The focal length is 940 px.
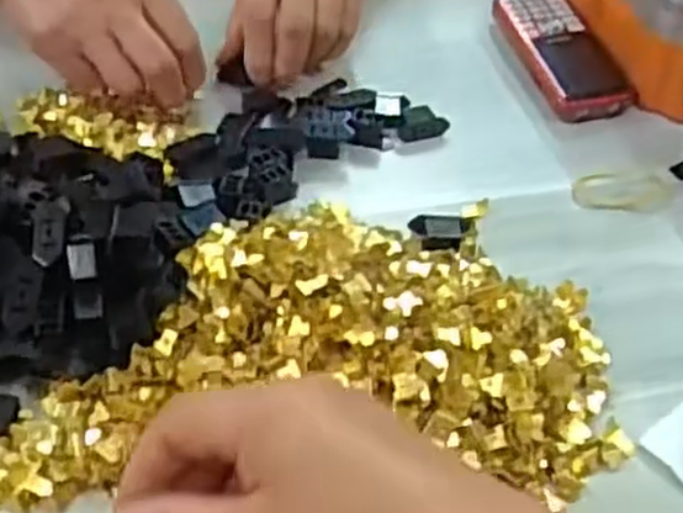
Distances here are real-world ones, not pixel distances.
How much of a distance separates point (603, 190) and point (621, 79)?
0.315 feet

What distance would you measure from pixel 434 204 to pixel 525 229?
0.053 metres

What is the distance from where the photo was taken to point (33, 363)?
43.0 cm

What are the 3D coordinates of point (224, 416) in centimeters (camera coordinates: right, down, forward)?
(-3.8, 5.2, 30.9)

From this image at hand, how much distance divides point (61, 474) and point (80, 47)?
238 millimetres

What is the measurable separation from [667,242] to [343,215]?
0.588ft

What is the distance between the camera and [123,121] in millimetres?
550

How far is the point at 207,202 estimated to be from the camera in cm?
48.7

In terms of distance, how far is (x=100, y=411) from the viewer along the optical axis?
41.1 cm

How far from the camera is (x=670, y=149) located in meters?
0.564

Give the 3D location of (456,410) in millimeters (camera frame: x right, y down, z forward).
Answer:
(48, 64, 392)

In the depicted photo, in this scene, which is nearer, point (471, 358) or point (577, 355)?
point (471, 358)

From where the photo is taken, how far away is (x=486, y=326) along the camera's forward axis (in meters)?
0.418

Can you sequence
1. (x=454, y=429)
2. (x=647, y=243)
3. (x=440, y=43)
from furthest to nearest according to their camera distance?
1. (x=440, y=43)
2. (x=647, y=243)
3. (x=454, y=429)

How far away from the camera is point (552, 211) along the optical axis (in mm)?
528

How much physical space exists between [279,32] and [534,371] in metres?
0.261

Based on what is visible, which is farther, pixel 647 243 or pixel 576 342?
pixel 647 243

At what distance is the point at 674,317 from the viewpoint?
1.570 ft

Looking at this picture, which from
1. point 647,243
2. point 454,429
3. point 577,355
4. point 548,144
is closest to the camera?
point 454,429

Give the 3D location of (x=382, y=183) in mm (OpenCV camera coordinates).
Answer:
(24, -42, 537)

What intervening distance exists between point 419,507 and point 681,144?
360mm

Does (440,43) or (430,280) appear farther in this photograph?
(440,43)

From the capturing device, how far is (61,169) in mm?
484
